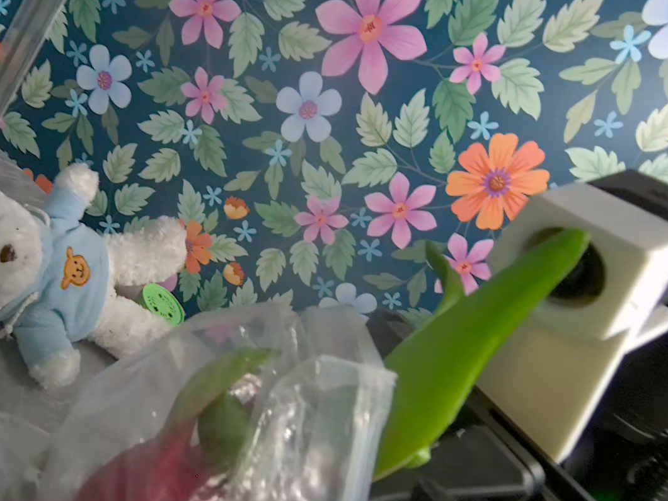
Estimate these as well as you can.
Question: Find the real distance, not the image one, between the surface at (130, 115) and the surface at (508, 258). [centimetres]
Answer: 60

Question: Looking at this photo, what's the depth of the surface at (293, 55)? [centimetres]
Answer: 59

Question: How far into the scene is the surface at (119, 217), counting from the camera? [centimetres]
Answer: 63

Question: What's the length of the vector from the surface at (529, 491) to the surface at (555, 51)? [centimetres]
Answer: 60

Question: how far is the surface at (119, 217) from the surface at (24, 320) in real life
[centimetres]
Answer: 33

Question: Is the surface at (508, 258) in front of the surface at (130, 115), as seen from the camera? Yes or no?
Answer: yes

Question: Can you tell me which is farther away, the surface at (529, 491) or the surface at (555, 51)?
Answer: surface at (555, 51)

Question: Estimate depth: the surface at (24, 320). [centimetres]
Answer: 33

